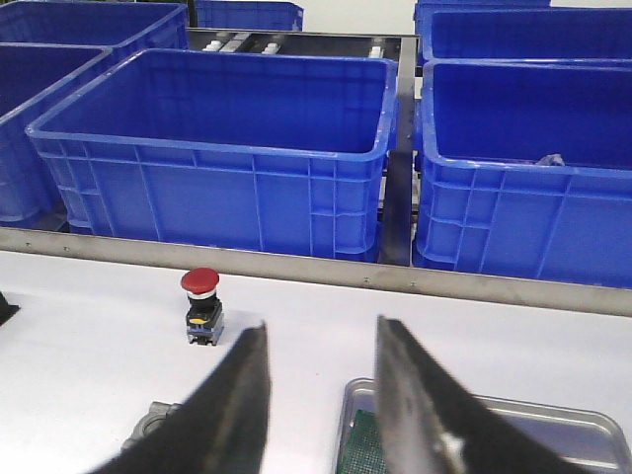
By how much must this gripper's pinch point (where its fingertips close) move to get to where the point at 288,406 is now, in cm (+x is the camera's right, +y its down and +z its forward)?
(-2.5, 13.2, 32.8)

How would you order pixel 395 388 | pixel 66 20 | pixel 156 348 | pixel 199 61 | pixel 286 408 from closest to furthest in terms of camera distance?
pixel 395 388, pixel 286 408, pixel 156 348, pixel 199 61, pixel 66 20

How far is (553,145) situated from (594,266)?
11.64 inches

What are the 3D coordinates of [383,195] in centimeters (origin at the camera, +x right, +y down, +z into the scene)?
(10.2, -4.4, 70.2)

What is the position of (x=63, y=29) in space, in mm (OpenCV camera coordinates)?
(-579, -456, 1140)

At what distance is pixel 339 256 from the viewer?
1.971 ft

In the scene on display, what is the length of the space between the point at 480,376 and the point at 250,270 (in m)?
0.298

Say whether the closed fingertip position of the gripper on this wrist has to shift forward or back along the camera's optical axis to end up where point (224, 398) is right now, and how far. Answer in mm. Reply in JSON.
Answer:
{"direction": "back", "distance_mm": 35}

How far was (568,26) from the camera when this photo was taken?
947 millimetres

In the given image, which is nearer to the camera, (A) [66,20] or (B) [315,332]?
(B) [315,332]

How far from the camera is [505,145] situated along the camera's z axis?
2.591 ft

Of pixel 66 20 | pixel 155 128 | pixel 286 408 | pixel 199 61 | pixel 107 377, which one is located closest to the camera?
pixel 286 408

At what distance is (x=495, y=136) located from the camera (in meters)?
0.784

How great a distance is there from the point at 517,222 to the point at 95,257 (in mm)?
533

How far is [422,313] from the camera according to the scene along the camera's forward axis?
55.9 centimetres

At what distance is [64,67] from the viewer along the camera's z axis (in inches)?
33.45

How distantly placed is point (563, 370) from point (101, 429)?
1.425ft

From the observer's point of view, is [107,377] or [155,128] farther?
[155,128]

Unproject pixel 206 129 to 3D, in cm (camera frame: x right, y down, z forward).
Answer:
(-18.8, -17.0, 86.3)

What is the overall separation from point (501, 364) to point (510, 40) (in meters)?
0.730

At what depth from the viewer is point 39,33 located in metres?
1.157

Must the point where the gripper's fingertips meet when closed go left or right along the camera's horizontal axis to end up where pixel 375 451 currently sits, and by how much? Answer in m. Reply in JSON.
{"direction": "right", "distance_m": 0.048}

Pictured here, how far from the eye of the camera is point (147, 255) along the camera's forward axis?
2.109ft

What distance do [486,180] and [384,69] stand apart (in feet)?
1.047

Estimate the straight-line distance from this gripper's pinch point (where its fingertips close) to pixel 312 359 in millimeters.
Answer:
393

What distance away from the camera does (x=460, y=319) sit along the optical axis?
0.550 metres

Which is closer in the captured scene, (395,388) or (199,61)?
(395,388)
